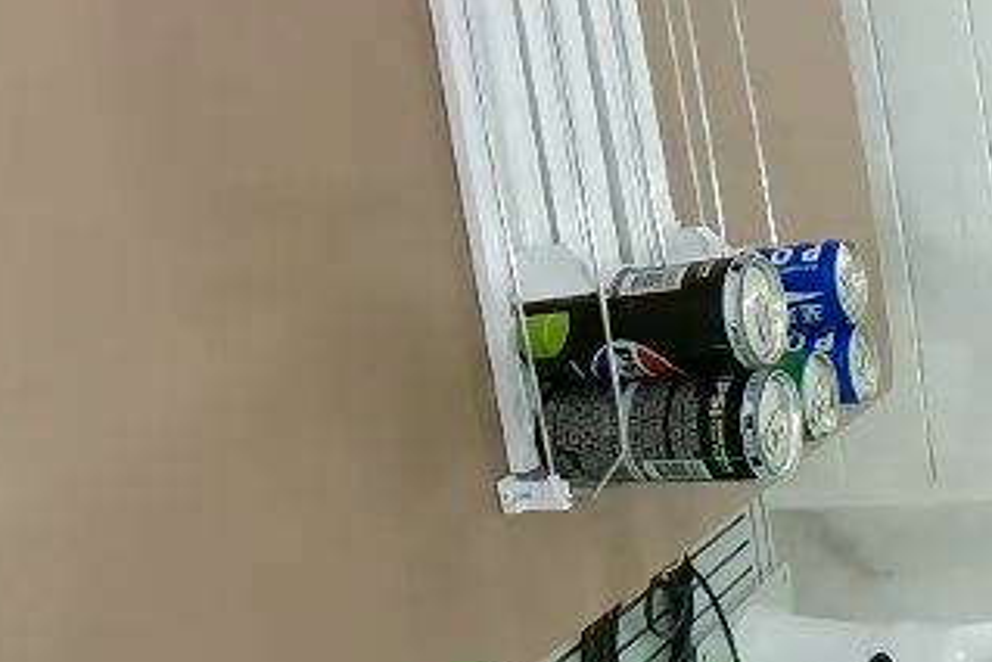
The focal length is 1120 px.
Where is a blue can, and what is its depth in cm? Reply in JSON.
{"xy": [825, 281], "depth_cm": 66.9}
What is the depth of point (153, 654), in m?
0.40
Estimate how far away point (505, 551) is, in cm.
59.8
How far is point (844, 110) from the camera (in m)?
1.12
